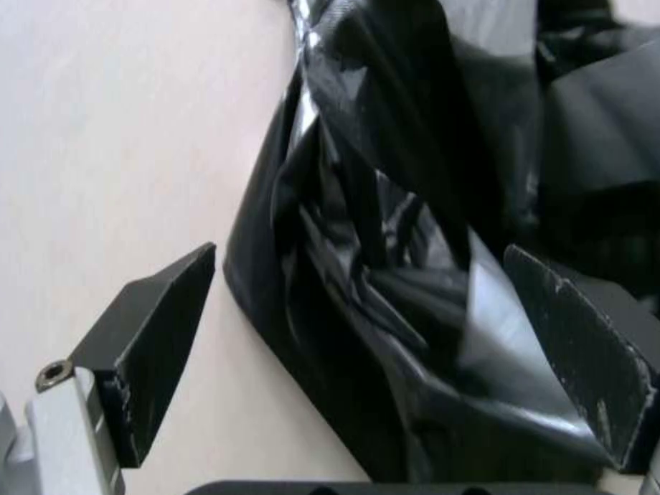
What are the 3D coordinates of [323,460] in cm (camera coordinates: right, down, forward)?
(-0.5, 13.3, 29.3)

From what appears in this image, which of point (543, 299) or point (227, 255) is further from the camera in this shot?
point (227, 255)

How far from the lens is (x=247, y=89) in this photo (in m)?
0.26

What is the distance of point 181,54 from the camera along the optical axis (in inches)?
9.93

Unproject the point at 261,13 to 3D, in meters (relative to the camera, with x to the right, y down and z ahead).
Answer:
(-0.051, -0.132, 0.262)

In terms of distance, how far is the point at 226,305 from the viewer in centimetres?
26.9

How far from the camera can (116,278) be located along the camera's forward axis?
0.830 ft

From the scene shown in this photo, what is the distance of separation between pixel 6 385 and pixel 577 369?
33.3 cm

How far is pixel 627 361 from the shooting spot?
0.07m

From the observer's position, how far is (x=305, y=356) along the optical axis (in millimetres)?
242

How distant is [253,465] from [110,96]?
23.4 centimetres

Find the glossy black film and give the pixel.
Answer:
(385, 275)

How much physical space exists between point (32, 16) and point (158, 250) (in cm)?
14.2

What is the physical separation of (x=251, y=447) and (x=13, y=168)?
226mm

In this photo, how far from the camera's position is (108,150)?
247 millimetres

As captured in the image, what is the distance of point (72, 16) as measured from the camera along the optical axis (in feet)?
0.78

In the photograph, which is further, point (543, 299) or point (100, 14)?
point (100, 14)
